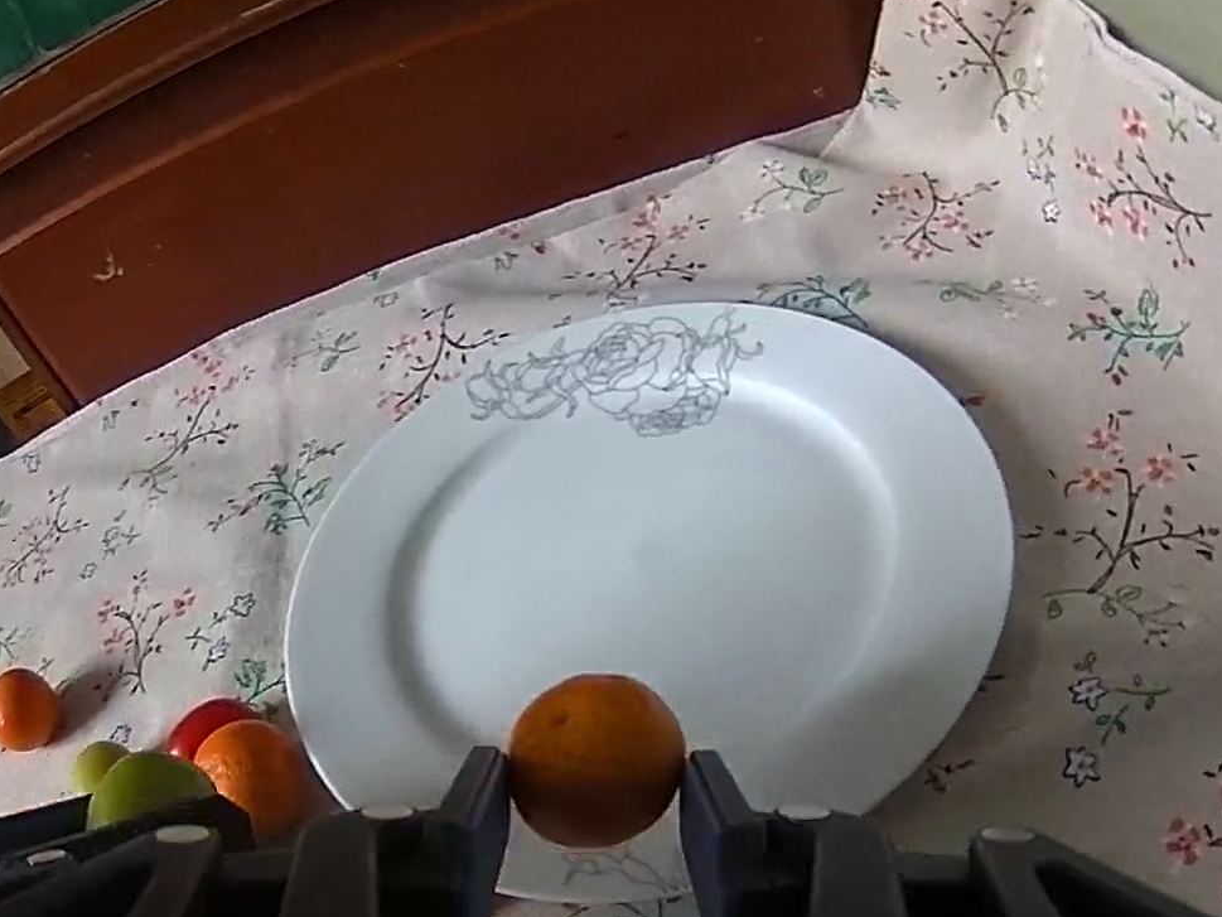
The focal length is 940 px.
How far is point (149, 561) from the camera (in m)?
0.342
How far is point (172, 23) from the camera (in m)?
0.282
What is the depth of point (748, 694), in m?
0.226
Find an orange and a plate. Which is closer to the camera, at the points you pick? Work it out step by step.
Orange: pixel (595, 756), depth ≈ 13.5 cm
Plate: pixel (829, 510), depth ≈ 25.7 cm
Depths: 13.5 < 25.7
Closer: orange
